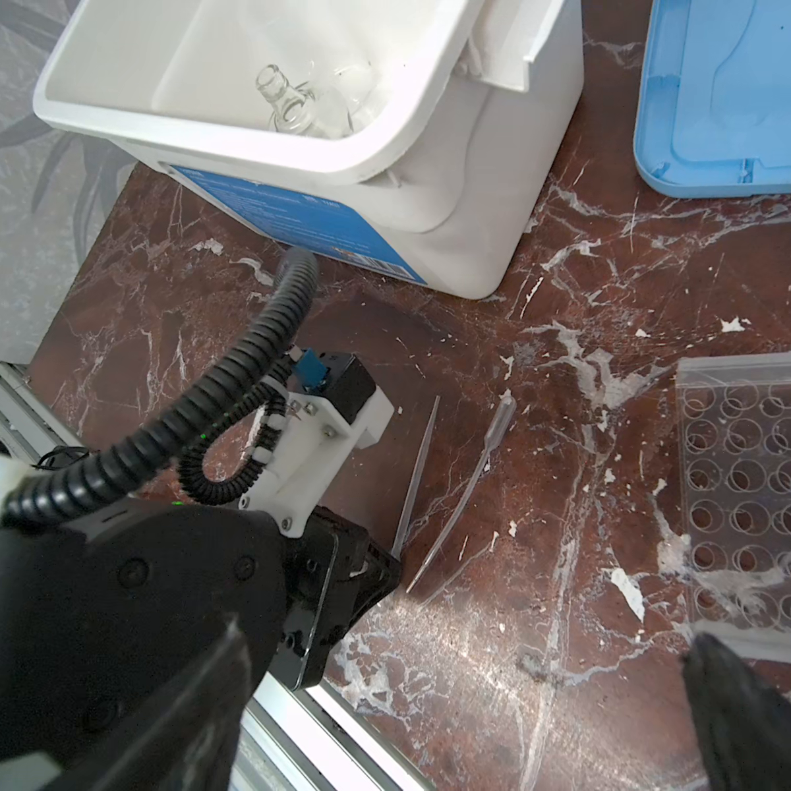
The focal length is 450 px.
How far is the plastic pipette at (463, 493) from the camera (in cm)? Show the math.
Physical span ≈ 12.3 cm
Edge pixels: (426, 568), (512, 397)
Span in pixels = √((512 - 426)² + (568 - 397)²) = 191 px
Depth = focal length · physical span / span in pixels = 450 · 12.3 / 191 = 29.0 cm
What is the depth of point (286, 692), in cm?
31.7
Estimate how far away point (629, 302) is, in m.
0.292
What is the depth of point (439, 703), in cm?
27.7
